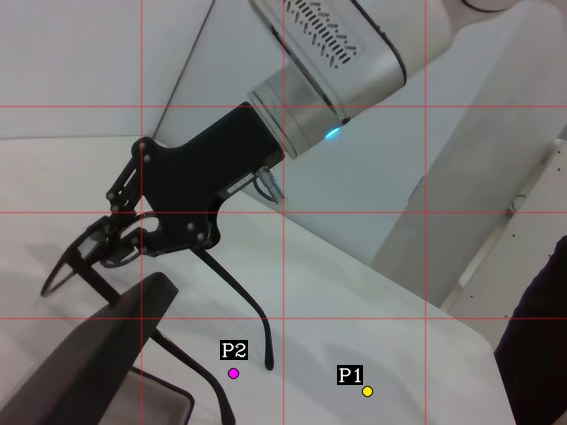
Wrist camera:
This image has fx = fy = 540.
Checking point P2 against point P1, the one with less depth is point P2.
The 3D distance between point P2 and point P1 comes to 13.7 centimetres.
